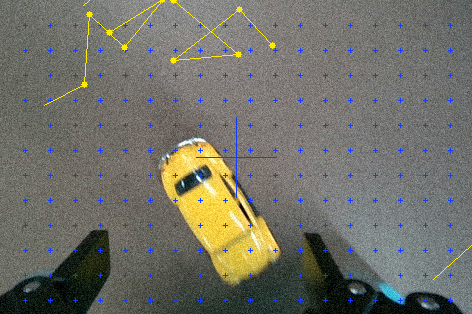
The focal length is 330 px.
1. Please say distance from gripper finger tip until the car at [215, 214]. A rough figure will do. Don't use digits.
Five centimetres.
